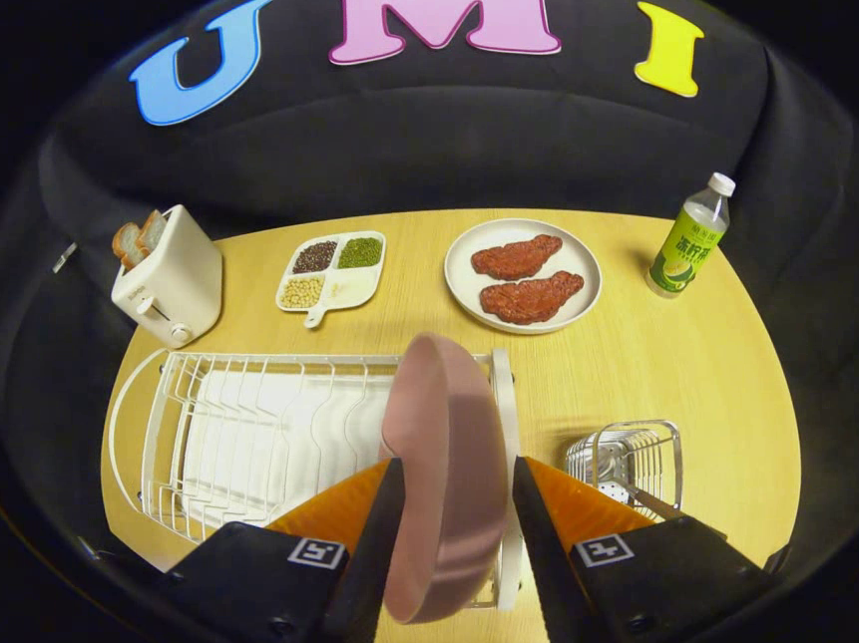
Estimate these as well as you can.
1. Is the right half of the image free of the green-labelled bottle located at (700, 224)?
no
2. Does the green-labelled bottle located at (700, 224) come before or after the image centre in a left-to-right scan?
after
